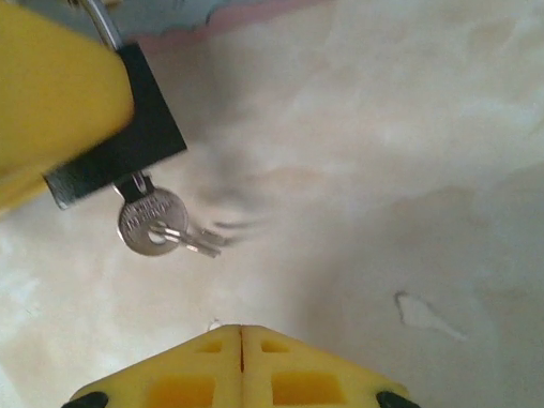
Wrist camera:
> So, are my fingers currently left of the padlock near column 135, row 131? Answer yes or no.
No.
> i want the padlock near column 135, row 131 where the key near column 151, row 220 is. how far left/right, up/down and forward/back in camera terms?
Right 0.1 cm; down 2.2 cm; forward 1.2 cm.
